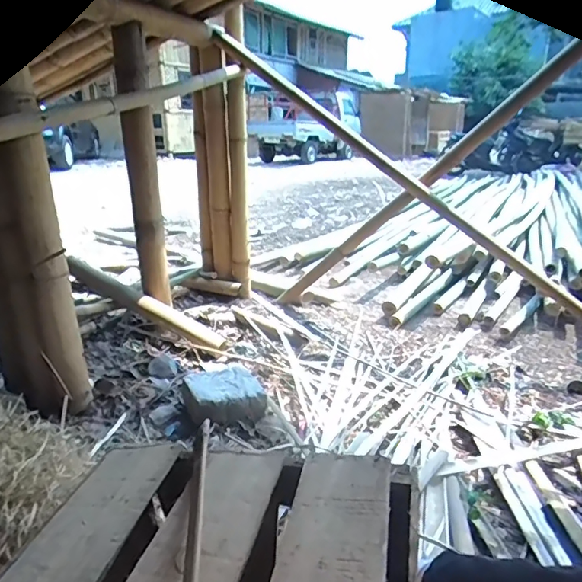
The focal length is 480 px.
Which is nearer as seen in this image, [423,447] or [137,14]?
[423,447]

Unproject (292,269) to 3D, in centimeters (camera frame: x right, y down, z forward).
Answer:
(0.7, -12.5, 278.7)

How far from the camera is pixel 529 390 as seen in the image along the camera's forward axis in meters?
1.567

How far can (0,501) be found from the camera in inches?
33.31

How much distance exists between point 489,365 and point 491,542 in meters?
0.824

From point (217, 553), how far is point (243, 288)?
1.774m

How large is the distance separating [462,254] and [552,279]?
44.7 centimetres

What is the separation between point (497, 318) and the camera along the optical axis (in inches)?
81.02

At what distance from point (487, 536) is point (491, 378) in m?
0.737

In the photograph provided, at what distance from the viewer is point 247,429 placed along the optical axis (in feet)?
4.189

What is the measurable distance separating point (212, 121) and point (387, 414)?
1.370m

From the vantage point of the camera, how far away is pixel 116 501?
0.504m

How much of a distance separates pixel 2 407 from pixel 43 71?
4.681 feet

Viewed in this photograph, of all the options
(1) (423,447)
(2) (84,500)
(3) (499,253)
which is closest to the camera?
(2) (84,500)

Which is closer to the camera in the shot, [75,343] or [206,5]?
[75,343]

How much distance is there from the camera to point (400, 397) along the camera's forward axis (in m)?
1.447

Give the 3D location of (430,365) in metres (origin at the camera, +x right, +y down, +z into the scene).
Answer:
(0.479, 0.256, 1.668)

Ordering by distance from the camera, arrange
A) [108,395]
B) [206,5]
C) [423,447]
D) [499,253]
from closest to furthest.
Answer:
[423,447], [108,395], [499,253], [206,5]

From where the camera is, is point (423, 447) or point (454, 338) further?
point (454, 338)

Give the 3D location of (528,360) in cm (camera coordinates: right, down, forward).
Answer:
(85.9, 25.2, 175.2)

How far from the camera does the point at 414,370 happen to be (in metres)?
1.653

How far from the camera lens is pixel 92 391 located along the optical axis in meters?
1.365

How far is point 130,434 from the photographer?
4.156ft
